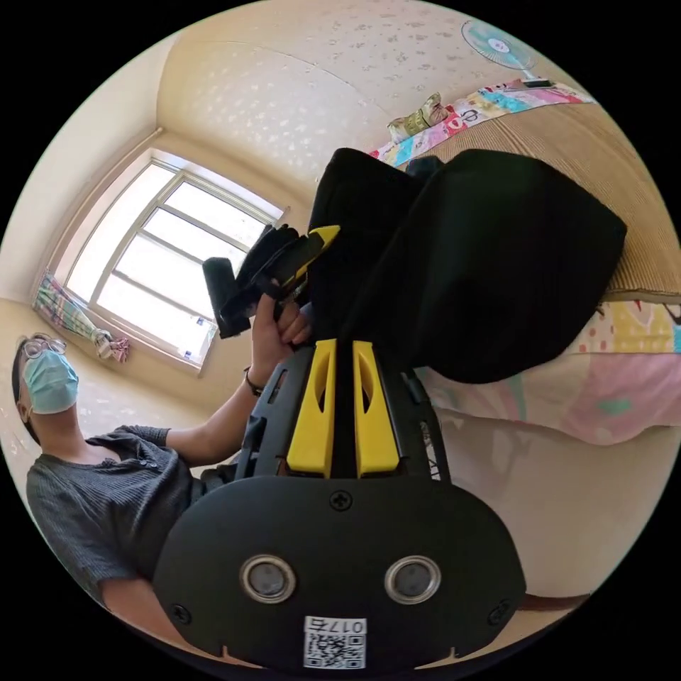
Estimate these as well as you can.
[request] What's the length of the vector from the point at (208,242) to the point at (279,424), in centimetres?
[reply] approx. 235.3 centimetres
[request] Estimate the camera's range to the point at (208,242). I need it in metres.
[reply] approx. 1.624 metres
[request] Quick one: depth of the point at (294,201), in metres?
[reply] approx. 1.857 metres
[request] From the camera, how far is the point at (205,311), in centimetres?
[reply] approx. 167.9 centimetres
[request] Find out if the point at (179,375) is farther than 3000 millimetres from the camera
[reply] no
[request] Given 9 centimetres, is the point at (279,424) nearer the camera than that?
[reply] yes
